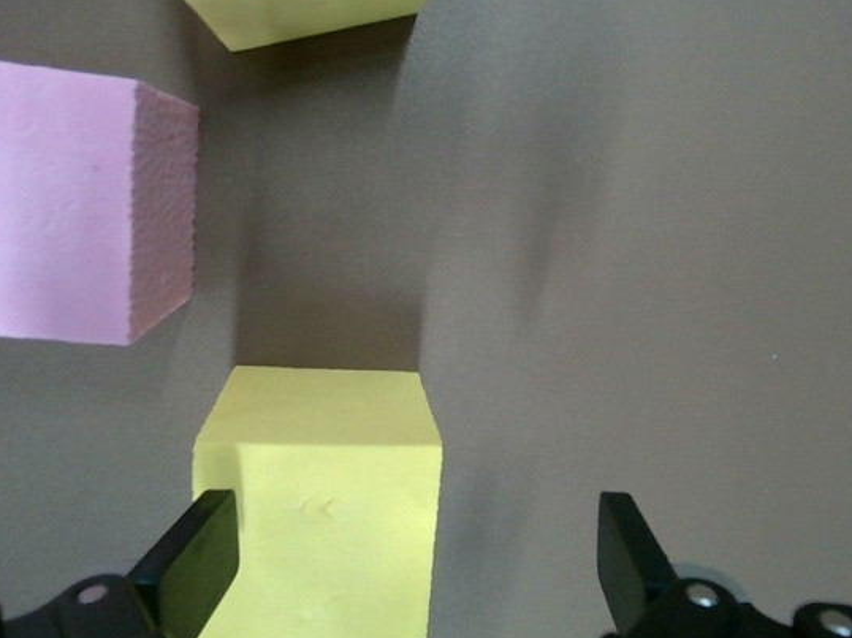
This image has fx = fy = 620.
Drawing a vertical line through the pale pink block at column 64, row 201, how many of the yellow block at column 317, row 518 and the pale pink block at column 64, row 201 lie strictly to its left in the picture: none or one?
Answer:
none
In standard image pixel coordinates, would the check x(the yellow block at column 317, row 518) > x(the pale pink block at column 64, row 201) pass?
Answer:
yes
